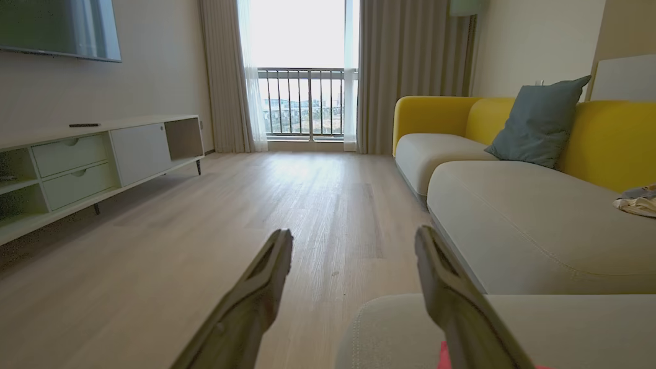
quick check: the low TV stand at pixel <79, 162> or the balcony door at pixel <302, 57> closer to cam?
=> the low TV stand
quick check: the point at <297, 135> or the point at <172, 307> closer to cam?
=> the point at <172, 307>
quick check: the point at <83, 51> or the point at <247, 103> closer to cam?
=> the point at <83, 51>
quick check: the point at <214, 252> or the point at <230, 26> closer to cam?
=> the point at <214, 252>
